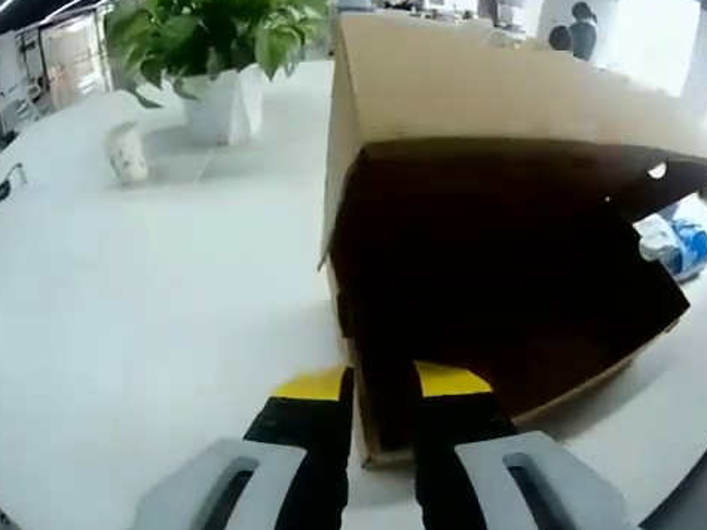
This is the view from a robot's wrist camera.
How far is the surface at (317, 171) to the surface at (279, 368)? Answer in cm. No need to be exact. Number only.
27
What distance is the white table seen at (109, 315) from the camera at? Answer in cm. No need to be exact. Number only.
25
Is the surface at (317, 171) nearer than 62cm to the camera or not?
Yep.
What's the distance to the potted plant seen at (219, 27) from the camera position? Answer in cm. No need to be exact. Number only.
30
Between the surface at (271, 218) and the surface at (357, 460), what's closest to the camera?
surface at (357, 460)
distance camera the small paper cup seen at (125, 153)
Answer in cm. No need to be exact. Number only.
35
